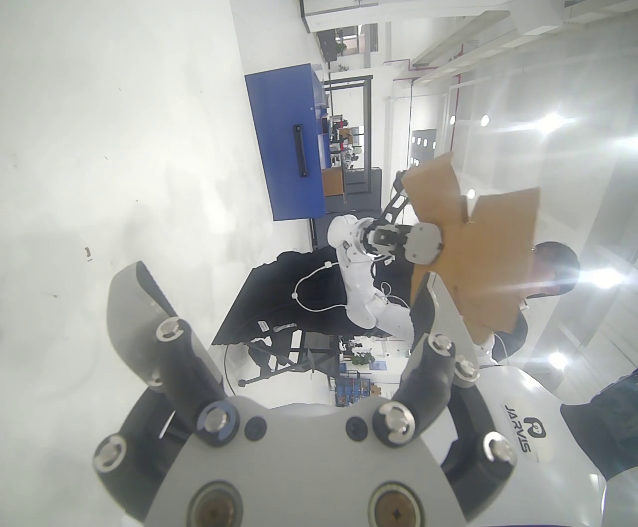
In this image, the depth of the carton at (x=487, y=239) is roughly twenty-six centimetres.
Ranking the point at (x=284, y=15) and the point at (x=329, y=25) by depth, the farther comes out as the point at (x=329, y=25).
Seen from the camera, of the point at (x=489, y=167) and the point at (x=83, y=180) the further one is the point at (x=489, y=167).
Between the point at (x=487, y=90) and the point at (x=120, y=280), the greater distance from the camera belongs to the point at (x=487, y=90).
The Euclidean distance from the carton at (x=487, y=239) to the point at (x=329, y=25) measures six hundred eighty-three centimetres.
The point at (x=83, y=180) and the point at (x=487, y=90) are seven hundred fifty-four centimetres apart.
